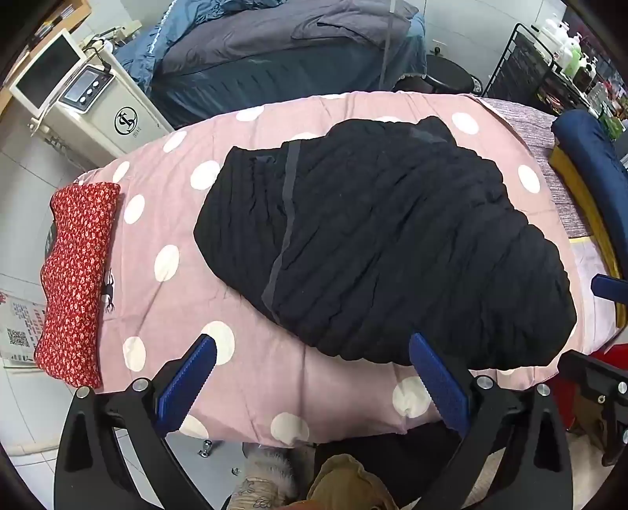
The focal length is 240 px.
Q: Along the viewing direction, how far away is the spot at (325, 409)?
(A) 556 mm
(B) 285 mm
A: B
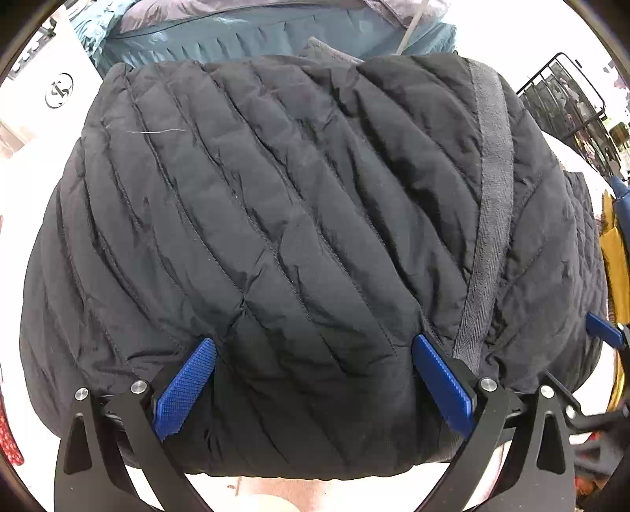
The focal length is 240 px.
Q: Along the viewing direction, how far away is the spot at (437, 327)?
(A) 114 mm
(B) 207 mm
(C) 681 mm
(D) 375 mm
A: A
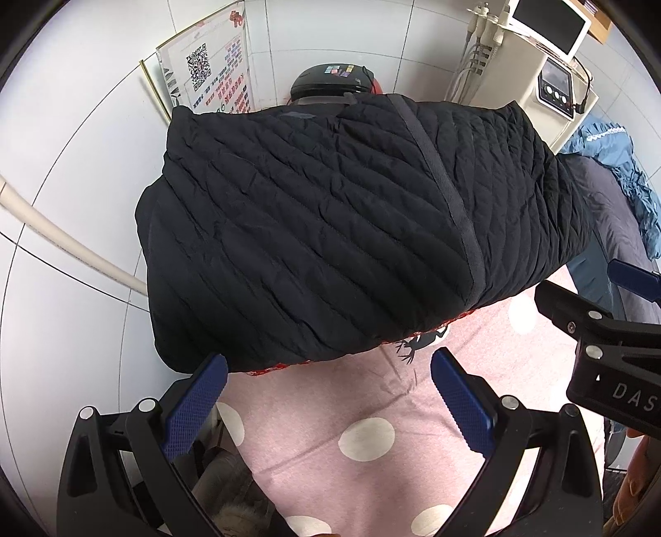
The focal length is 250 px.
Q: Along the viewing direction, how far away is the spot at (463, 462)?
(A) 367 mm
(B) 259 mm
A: B
